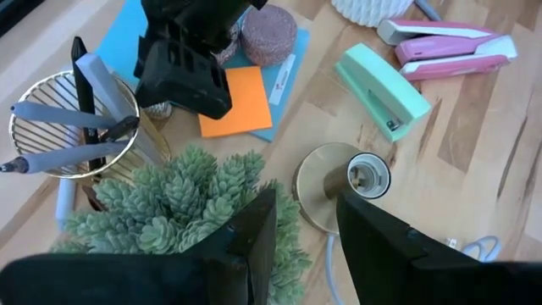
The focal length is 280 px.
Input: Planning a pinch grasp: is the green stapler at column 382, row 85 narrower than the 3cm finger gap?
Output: no
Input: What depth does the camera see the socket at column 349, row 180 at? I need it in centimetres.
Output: About 23.1cm from the camera.
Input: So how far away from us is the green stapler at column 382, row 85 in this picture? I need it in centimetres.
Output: It's 29.5cm away.
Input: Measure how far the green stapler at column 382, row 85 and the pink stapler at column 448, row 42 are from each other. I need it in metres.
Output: The distance is about 0.136m.
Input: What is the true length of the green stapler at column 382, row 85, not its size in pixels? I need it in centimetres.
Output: 11.1cm.
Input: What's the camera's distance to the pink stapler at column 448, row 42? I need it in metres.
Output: Its depth is about 0.346m.
